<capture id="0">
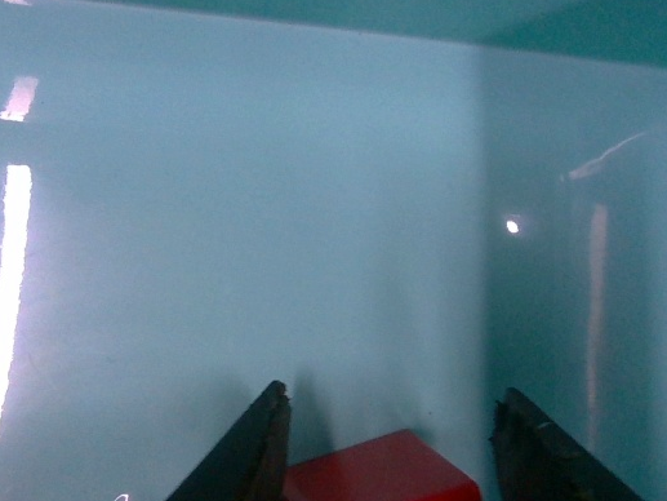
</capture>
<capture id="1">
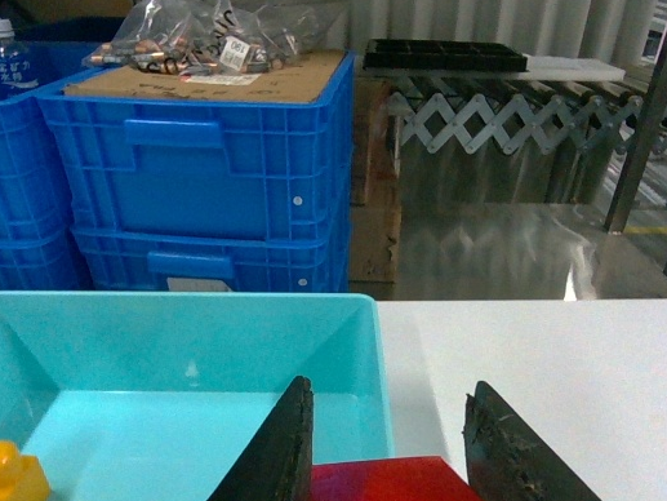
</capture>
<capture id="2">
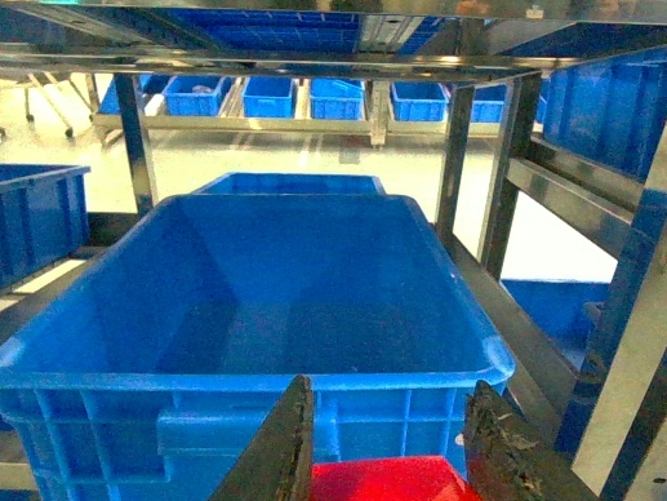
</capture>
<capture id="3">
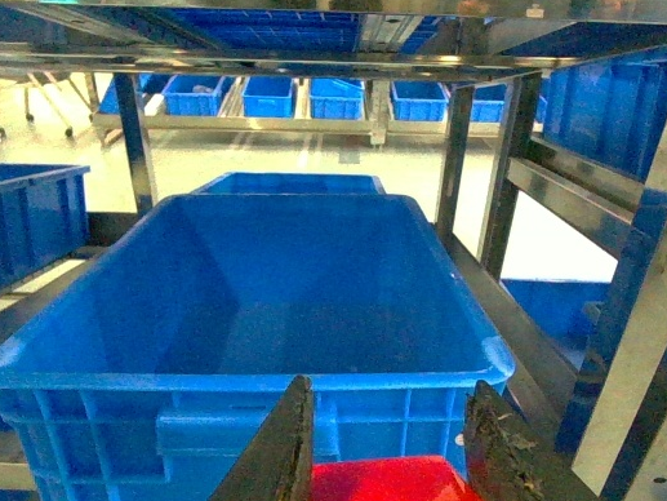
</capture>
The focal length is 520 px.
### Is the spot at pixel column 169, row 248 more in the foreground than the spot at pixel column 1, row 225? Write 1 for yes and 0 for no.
1

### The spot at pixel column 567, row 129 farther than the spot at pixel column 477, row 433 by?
36.2 inches

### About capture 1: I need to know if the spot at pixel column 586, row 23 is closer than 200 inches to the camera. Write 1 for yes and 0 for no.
1

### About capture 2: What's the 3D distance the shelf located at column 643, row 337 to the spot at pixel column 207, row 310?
20.4 inches

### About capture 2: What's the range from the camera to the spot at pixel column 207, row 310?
27.7 inches

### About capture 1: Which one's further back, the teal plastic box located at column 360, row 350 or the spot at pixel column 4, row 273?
the spot at pixel column 4, row 273

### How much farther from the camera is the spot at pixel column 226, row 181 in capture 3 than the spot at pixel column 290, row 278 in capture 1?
16.1 inches

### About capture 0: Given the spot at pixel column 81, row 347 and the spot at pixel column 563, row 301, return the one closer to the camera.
the spot at pixel column 81, row 347

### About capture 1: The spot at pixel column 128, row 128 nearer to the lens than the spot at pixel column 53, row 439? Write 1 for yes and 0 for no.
0

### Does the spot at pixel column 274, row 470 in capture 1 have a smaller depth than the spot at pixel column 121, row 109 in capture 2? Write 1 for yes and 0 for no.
1

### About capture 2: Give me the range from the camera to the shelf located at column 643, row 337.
15.1 inches

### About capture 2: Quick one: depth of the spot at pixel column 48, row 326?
14.0 inches

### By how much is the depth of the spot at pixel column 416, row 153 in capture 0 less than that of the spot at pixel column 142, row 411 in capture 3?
6.9 inches

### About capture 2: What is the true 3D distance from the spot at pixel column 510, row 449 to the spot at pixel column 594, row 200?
27.7 inches

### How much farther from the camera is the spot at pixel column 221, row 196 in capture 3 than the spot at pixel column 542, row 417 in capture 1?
9.7 inches

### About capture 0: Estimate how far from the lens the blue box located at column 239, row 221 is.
4.5 inches

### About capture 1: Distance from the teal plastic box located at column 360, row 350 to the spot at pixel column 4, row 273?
18.5 inches

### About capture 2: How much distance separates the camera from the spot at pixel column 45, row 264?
39.0 inches

